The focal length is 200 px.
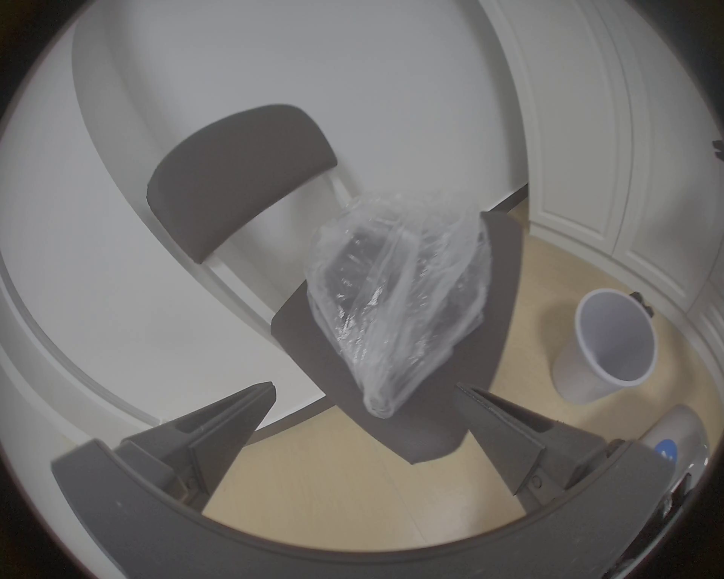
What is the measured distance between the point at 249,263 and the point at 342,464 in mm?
699

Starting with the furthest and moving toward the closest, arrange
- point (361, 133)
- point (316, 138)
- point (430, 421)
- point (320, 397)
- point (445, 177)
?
point (445, 177), point (320, 397), point (361, 133), point (316, 138), point (430, 421)

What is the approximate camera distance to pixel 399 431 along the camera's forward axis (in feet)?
0.49

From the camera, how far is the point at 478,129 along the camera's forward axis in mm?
594

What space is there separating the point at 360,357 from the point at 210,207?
12.73 inches

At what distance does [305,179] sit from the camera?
0.37 metres

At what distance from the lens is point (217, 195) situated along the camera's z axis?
0.26 meters

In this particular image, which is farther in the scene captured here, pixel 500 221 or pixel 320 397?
pixel 320 397

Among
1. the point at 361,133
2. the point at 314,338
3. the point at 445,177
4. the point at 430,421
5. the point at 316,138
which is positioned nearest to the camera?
the point at 430,421

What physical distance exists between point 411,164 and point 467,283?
59.1 centimetres

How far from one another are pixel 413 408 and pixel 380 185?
634 millimetres

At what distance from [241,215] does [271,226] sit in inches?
10.11

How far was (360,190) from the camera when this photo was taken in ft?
1.91

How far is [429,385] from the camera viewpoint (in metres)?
0.17

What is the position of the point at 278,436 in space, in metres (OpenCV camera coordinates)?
(-0.332, 0.584, 0.627)

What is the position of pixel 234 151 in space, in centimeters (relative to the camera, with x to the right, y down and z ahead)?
(-22.5, -24.7, 26.0)

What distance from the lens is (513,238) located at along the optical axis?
24.6cm

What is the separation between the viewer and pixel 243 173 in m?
0.28

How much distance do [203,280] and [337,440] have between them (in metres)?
0.61

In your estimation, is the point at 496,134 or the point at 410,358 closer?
the point at 410,358

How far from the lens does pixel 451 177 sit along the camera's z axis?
0.67m

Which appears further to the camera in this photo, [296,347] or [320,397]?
[320,397]

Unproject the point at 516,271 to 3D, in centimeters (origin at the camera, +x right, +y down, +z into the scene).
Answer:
(20.1, -2.5, 21.0)
